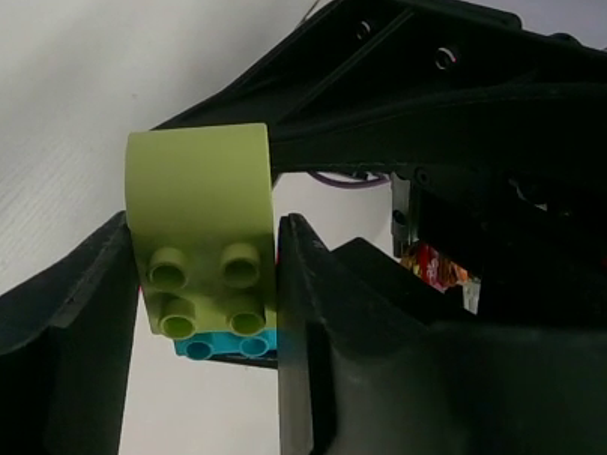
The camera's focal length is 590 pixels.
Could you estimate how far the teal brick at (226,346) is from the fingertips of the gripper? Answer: Roughly 3.5cm.
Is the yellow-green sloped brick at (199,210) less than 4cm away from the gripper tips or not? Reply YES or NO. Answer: YES.
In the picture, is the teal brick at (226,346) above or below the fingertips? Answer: Below.
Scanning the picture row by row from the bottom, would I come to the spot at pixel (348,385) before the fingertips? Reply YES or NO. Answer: YES.
